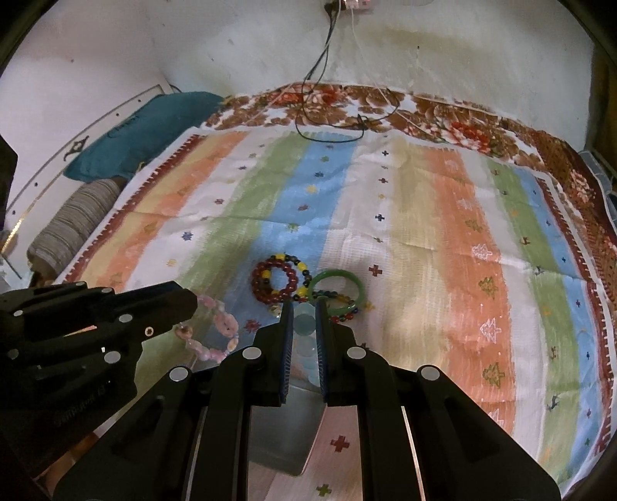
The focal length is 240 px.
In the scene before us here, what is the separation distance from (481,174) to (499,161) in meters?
0.146

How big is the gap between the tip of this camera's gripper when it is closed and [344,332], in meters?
0.037

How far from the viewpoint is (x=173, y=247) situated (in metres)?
0.387

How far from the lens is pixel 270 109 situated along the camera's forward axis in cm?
75.9

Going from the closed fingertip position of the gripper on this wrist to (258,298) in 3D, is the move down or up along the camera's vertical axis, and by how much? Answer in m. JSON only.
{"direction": "down", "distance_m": 0.027}

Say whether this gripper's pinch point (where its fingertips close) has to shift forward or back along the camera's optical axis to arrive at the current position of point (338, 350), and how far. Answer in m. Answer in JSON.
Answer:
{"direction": "back", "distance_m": 0.047}

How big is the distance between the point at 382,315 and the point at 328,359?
8.87 inches

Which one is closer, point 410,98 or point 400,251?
point 400,251

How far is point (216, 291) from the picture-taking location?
1.071 feet

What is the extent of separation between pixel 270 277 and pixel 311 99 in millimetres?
755

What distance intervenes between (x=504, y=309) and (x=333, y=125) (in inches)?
25.93

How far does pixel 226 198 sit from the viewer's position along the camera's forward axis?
46.8 cm

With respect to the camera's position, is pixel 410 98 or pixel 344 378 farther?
pixel 410 98

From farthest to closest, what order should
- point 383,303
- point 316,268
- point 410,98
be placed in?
point 410,98, point 316,268, point 383,303

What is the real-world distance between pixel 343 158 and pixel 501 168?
469mm

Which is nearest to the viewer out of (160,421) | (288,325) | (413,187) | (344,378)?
(160,421)

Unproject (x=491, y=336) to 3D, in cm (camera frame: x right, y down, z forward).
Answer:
(25.1, 11.6, 23.8)

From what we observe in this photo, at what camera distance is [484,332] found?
244mm

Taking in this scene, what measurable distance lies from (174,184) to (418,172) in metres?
0.602

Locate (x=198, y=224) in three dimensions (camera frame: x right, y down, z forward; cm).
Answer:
(-21.0, -5.3, 42.0)

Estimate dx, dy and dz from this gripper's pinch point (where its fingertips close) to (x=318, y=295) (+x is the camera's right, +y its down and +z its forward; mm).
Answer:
(13, 21, 179)

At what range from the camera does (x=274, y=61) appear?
733 millimetres

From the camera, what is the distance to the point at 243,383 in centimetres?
6.2

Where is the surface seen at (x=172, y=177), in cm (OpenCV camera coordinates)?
(-38.0, -20.9, 56.5)

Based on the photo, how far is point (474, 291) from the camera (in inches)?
11.07

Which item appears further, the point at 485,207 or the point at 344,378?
the point at 485,207

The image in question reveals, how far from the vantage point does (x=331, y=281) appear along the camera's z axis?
320 mm
